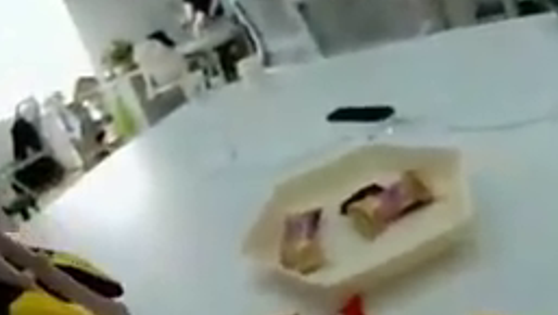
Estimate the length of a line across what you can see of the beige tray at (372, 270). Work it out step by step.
Actual span ≈ 20.3 cm
Opposite edges: (256, 264), (464, 176)
Span in the image = √((464 − 256)² + (264 − 176)²) = 226 px
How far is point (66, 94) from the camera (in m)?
4.77
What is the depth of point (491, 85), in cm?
61.8
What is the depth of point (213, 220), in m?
0.54
